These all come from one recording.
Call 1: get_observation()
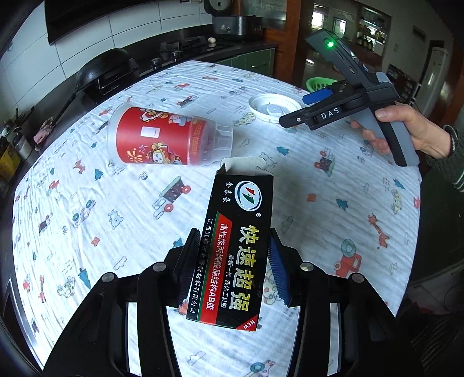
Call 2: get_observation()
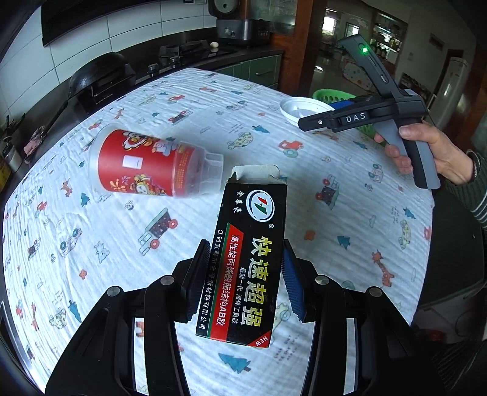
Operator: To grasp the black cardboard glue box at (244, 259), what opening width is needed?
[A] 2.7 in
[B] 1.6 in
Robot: B
